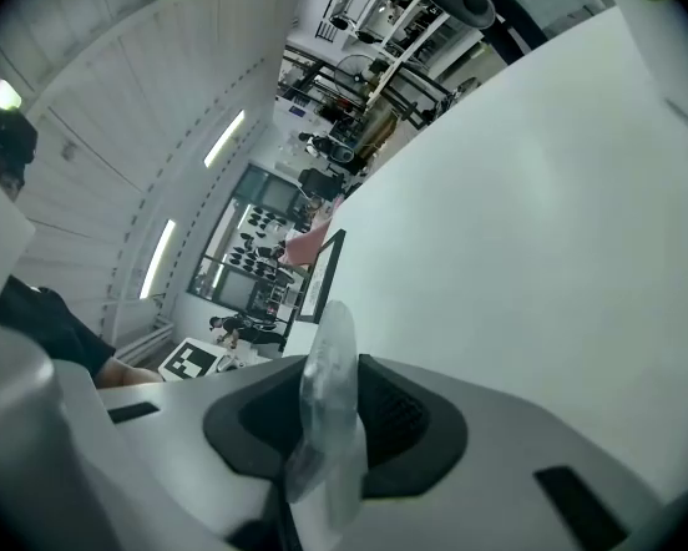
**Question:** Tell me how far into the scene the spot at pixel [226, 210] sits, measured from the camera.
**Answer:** 156.8 inches

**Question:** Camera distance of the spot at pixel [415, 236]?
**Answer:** 7.7 inches

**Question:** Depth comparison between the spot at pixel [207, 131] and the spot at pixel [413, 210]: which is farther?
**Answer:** the spot at pixel [207, 131]

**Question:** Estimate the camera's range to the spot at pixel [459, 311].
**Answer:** 4.8 inches

